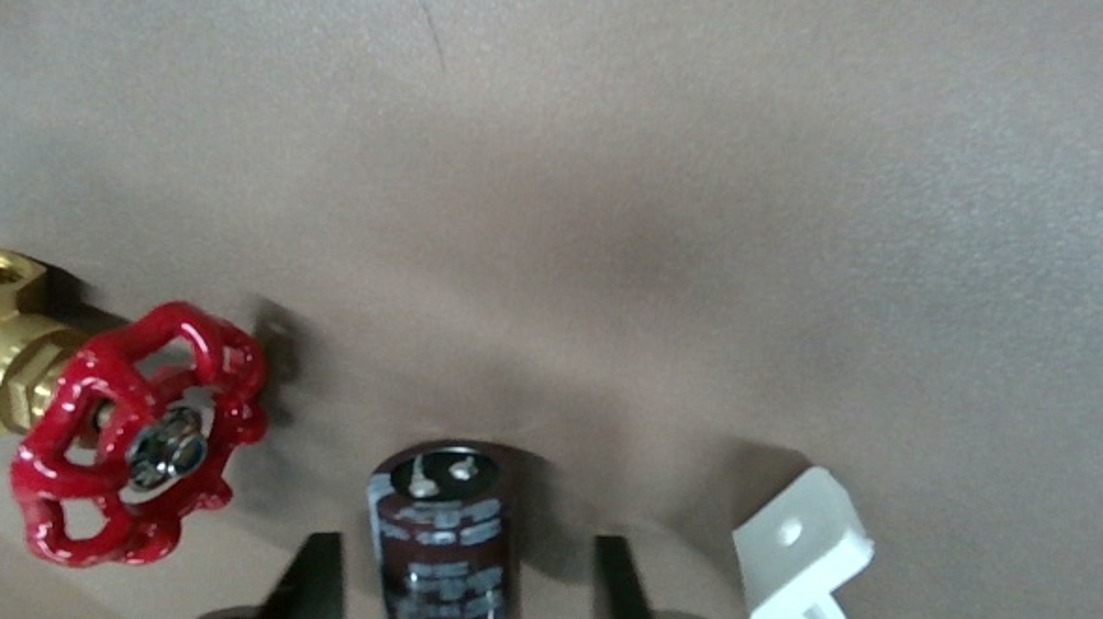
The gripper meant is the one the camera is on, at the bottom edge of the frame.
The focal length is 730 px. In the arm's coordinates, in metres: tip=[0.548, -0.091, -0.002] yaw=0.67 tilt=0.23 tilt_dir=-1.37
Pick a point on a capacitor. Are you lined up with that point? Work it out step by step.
Capacitor: at (445, 593)
Where the gripper would land: (465, 596)
Error right in the image ≈ 0.001 m
Error up in the image ≈ 0.018 m
Image right, in the arm's axes = (cos(yaw), sin(yaw)) = (cos(0.67), sin(0.67)) = (0.784, 0.621)
Image up, in the arm's axes = (-sin(yaw), cos(yaw)) = (-0.621, 0.784)
Move = error right * image right + error up * image up = 0.001 * (0.784, 0.621) + 0.018 * (-0.621, 0.784) = (-0.010, 0.015) m
New position = tip + move = (0.548, -0.091) + (-0.010, 0.015) = (0.538, -0.076) m
Length of the move = sqrt((-0.010)^2 + 0.015^2) = 0.018 m
Lined up (within 0.02 m)? 0.018 < 0.02, so yes
